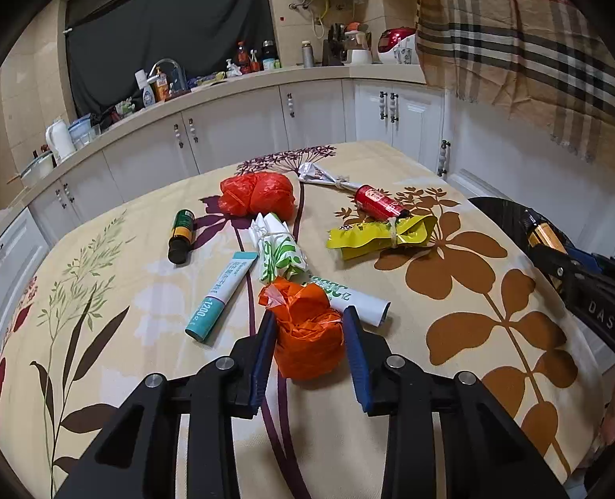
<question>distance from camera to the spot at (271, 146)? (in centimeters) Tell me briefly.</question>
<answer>105.6 centimeters, roughly.</answer>
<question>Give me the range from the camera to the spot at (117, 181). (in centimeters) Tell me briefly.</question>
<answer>86.8 centimeters from the camera.</answer>
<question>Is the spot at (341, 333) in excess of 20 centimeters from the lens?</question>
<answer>No</answer>
